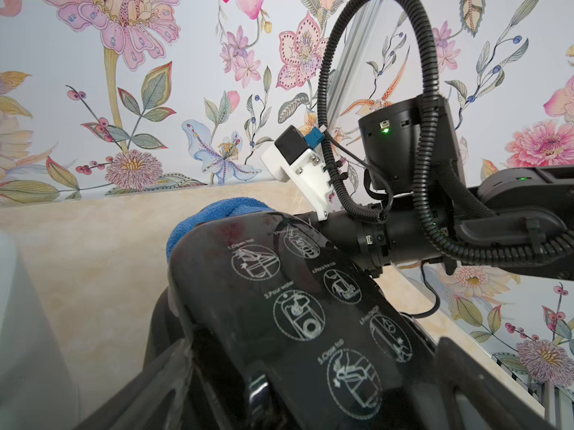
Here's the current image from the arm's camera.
Prompt: Give me the fingertip distance to the blue terry cloth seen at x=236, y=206. Use meters. Format: JSON
Response: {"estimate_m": 0.202}

